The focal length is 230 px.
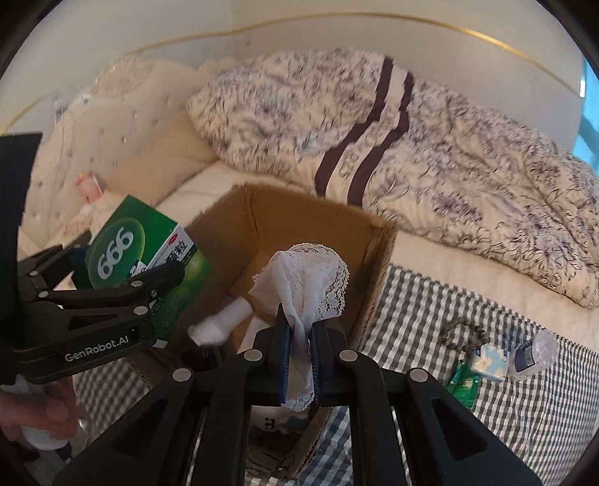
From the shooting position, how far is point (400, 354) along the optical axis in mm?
280

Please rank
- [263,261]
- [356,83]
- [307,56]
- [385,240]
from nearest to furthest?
[385,240] → [263,261] → [356,83] → [307,56]

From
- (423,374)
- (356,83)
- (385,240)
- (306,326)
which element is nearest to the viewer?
(423,374)

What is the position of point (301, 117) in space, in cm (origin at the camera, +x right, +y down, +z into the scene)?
(0.8, -41.2, 63.1)

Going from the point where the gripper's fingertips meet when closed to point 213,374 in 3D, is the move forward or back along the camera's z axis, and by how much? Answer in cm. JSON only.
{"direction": "back", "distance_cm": 5.9}

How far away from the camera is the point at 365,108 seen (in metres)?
0.578

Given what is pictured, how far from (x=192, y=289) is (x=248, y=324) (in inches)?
6.57

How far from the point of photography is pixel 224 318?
0.295 meters

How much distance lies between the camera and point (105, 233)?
0.133 metres

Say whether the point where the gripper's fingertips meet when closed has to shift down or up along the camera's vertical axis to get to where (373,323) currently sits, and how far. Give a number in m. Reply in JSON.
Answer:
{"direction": "down", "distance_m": 0.072}

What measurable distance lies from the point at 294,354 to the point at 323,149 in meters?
0.510

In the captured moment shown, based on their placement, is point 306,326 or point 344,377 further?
point 306,326

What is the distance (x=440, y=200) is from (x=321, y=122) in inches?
16.69

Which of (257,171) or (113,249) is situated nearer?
(113,249)

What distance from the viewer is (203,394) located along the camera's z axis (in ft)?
0.199

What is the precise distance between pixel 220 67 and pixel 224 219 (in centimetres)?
131.4

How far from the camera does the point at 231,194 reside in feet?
0.999

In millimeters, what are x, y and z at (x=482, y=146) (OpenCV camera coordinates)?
(540, -308, 467)

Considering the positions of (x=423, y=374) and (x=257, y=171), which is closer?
(x=423, y=374)

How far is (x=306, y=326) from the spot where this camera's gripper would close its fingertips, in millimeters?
21

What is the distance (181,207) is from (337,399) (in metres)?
0.614

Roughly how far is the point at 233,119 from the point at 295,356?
2.308ft

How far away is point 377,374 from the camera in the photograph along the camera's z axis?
6.4cm

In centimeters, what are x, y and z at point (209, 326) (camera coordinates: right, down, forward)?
(-11.8, 10.0, 27.7)

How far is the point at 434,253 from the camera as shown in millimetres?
402

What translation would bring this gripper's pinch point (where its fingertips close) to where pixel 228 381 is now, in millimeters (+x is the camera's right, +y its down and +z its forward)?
(-23, 5, -67)

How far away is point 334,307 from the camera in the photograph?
120 millimetres
